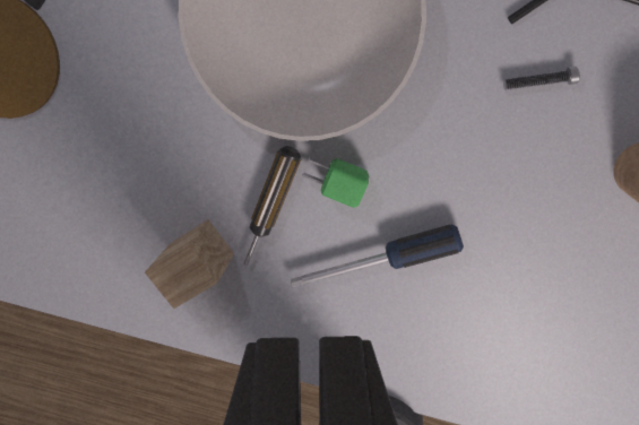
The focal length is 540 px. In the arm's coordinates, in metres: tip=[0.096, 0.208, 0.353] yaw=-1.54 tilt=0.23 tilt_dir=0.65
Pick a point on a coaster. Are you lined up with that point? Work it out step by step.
Coaster: at (6, 55)
Going straight down, the gripper lands at: (360, 109)
Gap right in the image ≈ -0.271 m
Gap up in the image ≈ 0.031 m
Image right, in the arm's axes = (cos(yaw), sin(yaw)) = (cos(-1.54), sin(-1.54)) = (0.031, -1.000)
Image up, in the arm's axes = (-sin(yaw), cos(yaw)) = (1.000, 0.031)
Move = gap right × image right + gap up × image up = -0.271 × (0.031, -1.000) + 0.031 × (1.000, 0.031) = (0.023, 0.272) m
New position = tip + move = (0.096, 0.208) + (0.023, 0.272) = (0.119, 0.480) m
Distance to move = √(0.023² + 0.272²) = 0.273 m
Lined up (within 0.02 m)? 0.273 ≥ 0.02, so no
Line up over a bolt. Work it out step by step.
Bolt: at (544, 79)
Going straight down, the gripper lands at: (360, 109)
Gap right in the image ≈ 0.125 m
Gap up in the image ≈ 0.020 m
Image right, in the arm's axes = (cos(yaw), sin(yaw)) = (cos(-1.54), sin(-1.54)) = (0.031, -1.000)
Image up, in the arm's axes = (-sin(yaw), cos(yaw)) = (1.000, 0.031)
Move = gap right × image right + gap up × image up = 0.125 × (0.031, -1.000) + 0.020 × (1.000, 0.031) = (0.024, -0.124) m
New position = tip + move = (0.096, 0.208) + (0.024, -0.124) = (0.120, 0.084) m
Distance to move = √(0.024² + (-0.124)²) = 0.126 m
Lined up before the move (within 0.02 m)? 0.126 ≥ 0.02, so no
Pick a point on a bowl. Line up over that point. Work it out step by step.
Bowl: at (302, 12)
Going straight down, the gripper lands at: (360, 109)
Gap right in the image ≈ -0.043 m
Gap up in the image ≈ 0.063 m
Image right, in the arm's axes = (cos(yaw), sin(yaw)) = (cos(-1.54), sin(-1.54)) = (0.031, -1.000)
Image up, in the arm's axes = (-sin(yaw), cos(yaw)) = (1.000, 0.031)
Move = gap right × image right + gap up × image up = -0.043 × (0.031, -1.000) + 0.063 × (1.000, 0.031) = (0.062, 0.045) m
New position = tip + move = (0.096, 0.208) + (0.062, 0.045) = (0.158, 0.253) m
Distance to move = √(0.062² + 0.045²) = 0.077 m
Lined up before the move (within 0.02 m)? 0.077 ≥ 0.02, so no
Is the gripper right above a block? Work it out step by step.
Block: at (190, 265)
Going straight down, the gripper lands at: (360, 109)
Gap right in the image ≈ -0.122 m
Gap up in the image ≈ -0.113 m
Image right, in the arm's axes = (cos(yaw), sin(yaw)) = (cos(-1.54), sin(-1.54)) = (0.031, -1.000)
Image up, in the arm's axes = (-sin(yaw), cos(yaw)) = (1.000, 0.031)
Move = gap right × image right + gap up × image up = -0.122 × (0.031, -1.000) + (-0.113) × (1.000, 0.031) = (-0.117, 0.118) m
New position = tip + move = (0.096, 0.208) + (-0.117, 0.118) = (-0.021, 0.326) m
Distance to move = √((-0.117)² + 0.118²) = 0.166 m
Lined up (within 0.02 m)? 0.166 ≥ 0.02, so no
